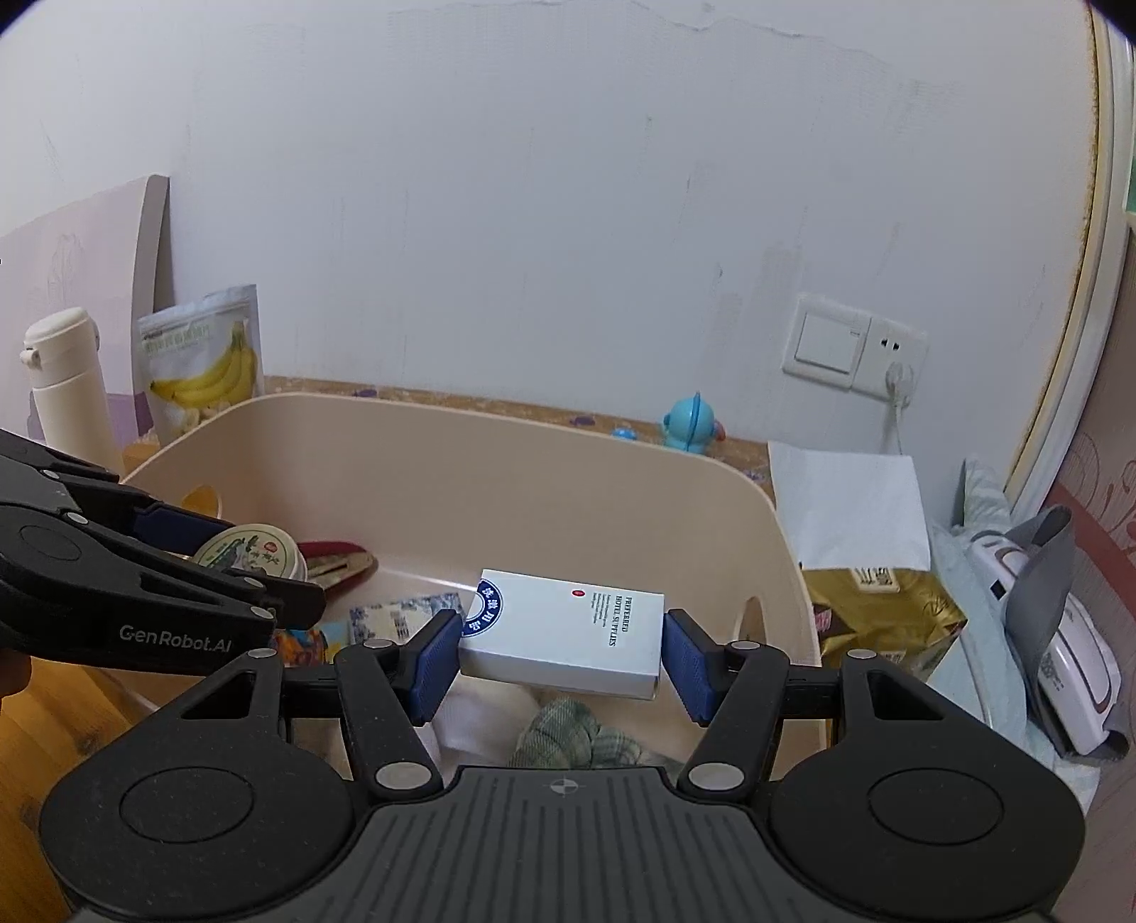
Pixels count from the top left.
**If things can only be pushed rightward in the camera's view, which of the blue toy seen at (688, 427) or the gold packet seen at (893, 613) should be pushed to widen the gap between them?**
the gold packet

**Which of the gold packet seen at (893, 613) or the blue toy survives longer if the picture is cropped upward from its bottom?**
the blue toy

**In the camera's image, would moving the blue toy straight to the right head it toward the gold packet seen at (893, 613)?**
yes

